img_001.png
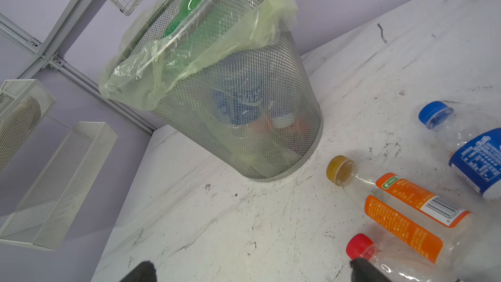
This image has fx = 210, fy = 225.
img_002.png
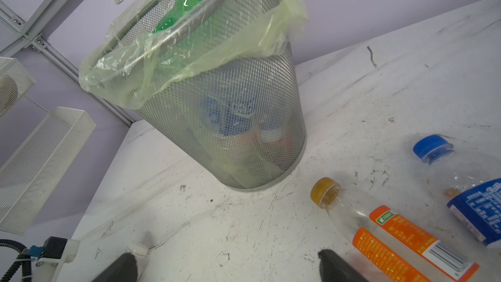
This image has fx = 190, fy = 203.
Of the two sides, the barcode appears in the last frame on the right.
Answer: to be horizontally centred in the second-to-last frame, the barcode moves left.
